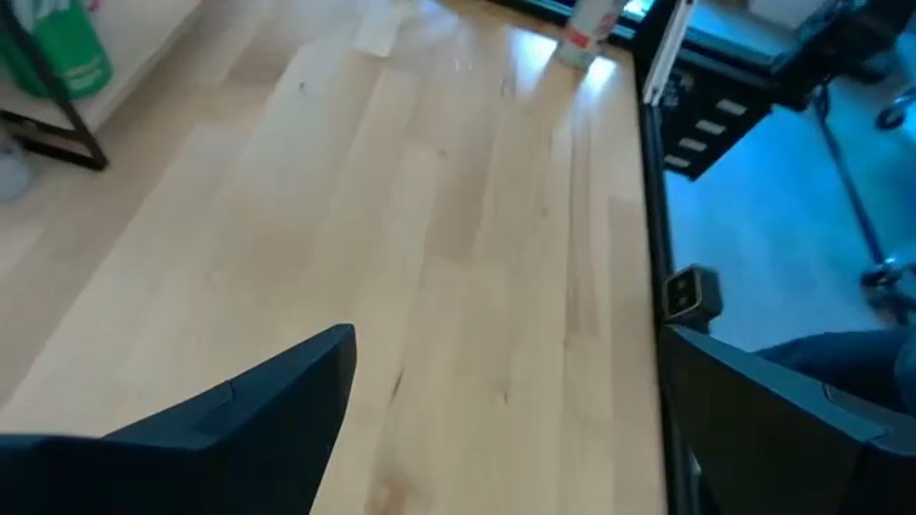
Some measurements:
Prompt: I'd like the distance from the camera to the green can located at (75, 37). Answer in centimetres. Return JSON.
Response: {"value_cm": 32}

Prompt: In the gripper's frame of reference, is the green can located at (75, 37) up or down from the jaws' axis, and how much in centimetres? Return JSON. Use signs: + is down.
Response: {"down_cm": -9}

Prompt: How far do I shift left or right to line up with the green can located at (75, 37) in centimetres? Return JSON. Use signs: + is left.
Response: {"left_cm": 28}

